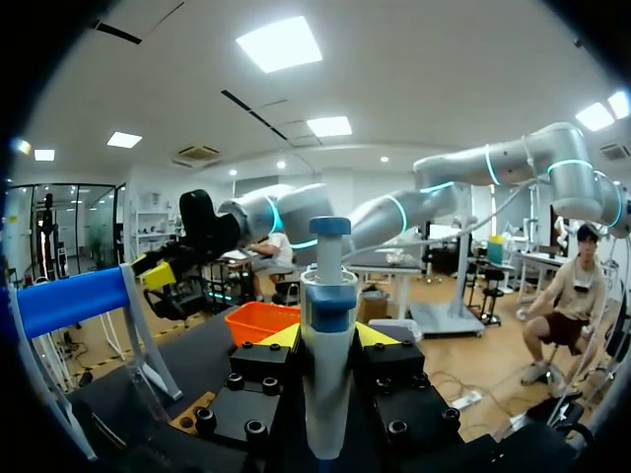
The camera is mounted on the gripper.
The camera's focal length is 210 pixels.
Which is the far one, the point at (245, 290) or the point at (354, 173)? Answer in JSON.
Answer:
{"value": "point at (354, 173)"}
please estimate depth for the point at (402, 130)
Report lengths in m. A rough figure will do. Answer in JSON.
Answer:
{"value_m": 2.8}
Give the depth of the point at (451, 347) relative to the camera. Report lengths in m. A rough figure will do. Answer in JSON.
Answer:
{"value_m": 1.5}
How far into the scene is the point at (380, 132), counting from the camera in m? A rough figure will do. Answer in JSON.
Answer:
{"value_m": 3.0}
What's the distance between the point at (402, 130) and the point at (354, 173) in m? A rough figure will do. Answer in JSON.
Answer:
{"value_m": 2.4}
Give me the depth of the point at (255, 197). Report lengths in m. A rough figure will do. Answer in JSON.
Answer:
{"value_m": 0.4}
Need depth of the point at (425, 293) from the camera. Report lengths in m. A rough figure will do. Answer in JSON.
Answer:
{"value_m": 3.1}
